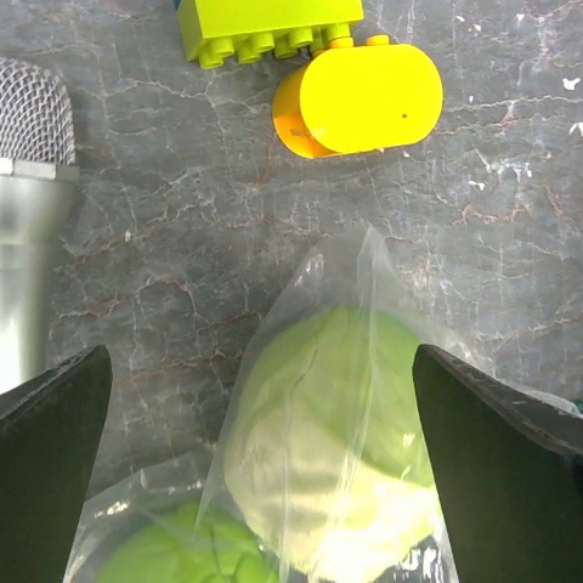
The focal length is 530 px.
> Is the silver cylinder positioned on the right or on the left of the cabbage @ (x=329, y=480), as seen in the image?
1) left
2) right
1
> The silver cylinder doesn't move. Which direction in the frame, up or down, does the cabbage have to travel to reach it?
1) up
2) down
1
